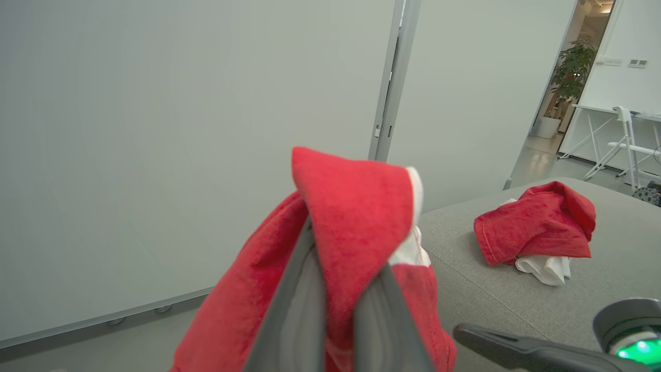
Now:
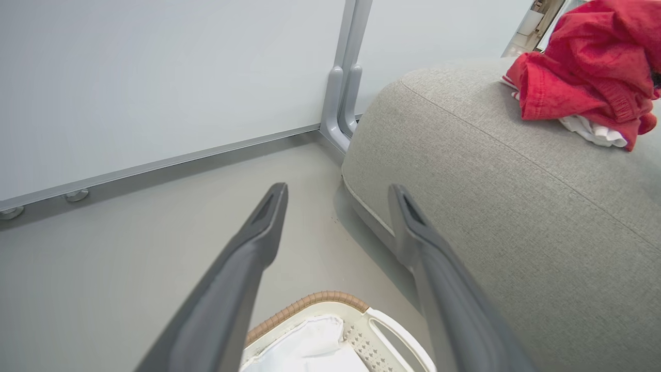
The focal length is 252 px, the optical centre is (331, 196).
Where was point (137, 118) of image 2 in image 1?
[221, 252]
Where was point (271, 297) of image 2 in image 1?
out of view
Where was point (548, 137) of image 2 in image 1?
[509, 280]
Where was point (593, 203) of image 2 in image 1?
[544, 335]
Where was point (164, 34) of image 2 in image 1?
[249, 202]
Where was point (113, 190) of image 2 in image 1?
[190, 302]
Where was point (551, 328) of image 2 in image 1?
out of view
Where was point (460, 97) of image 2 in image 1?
[445, 247]
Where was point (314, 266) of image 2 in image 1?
out of view
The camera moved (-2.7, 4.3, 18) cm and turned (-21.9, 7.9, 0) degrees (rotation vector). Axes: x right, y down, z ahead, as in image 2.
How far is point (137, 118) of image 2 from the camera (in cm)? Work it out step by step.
In image 1: (221, 252)
Lens distortion: too large to triangulate
Estimated depth ~ 45.3 cm
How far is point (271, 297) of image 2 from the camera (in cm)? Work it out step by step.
In image 1: out of view, so can't triangulate
Estimated depth ~ 45.9 cm
